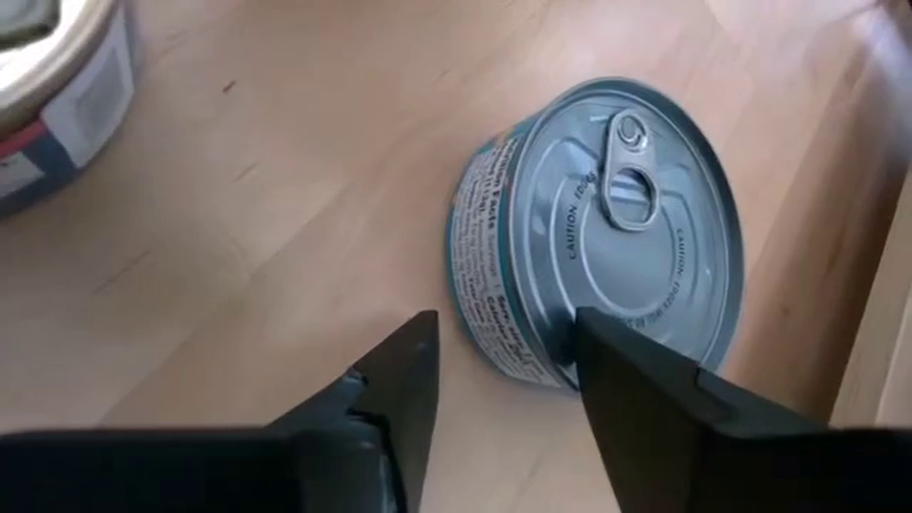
[request] Tell me the sideways distance I'd have to cover to line up with the tin @ (593, 221). Give it in millimeters. Answer in JSON. Positive means left.
[reply] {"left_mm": -23}
[request] Going by the picture from the wrist, should the gripper shift up or shift down to point at the tin @ (593, 221)? Answer in JSON.
[reply] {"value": "up"}
[request] How far ahead of the fingertips is the tin @ (593, 221), measured along the gripper's pointing direction? Give it in millimeters. Answer in JSON.
[reply] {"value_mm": 13}
